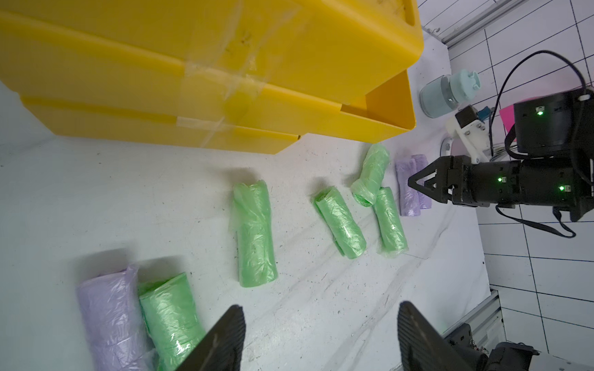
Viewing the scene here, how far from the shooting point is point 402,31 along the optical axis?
4.70 inches

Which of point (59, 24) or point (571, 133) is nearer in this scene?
point (59, 24)

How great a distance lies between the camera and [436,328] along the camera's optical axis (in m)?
0.456

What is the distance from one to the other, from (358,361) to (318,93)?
14.41 inches

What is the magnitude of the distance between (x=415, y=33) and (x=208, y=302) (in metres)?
0.287

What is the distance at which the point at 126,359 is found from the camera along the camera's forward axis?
0.648ft

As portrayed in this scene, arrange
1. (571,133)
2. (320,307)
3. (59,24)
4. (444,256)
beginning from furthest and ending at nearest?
1. (444,256)
2. (320,307)
3. (571,133)
4. (59,24)

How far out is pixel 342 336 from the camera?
0.336 metres

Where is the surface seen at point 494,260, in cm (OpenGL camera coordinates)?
(56.2, -20.1, -61.6)

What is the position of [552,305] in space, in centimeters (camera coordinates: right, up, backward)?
(61.9, -27.3, -51.5)

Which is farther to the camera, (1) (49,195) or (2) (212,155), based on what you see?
(2) (212,155)

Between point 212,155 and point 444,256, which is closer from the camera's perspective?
point 212,155

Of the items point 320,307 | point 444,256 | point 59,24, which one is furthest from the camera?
point 444,256

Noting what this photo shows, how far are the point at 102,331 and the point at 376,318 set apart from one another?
0.348 m

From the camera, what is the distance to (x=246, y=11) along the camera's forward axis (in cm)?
9.6

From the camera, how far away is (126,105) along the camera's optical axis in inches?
6.50

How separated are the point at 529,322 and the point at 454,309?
258 millimetres

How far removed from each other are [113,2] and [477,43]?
897 mm

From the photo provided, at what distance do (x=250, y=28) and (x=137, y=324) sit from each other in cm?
23.0

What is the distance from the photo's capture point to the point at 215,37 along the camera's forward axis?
0.109 metres

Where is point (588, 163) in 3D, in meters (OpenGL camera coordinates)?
(0.309, 0.022, -0.219)

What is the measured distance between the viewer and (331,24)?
10.3 centimetres

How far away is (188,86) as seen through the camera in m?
0.145
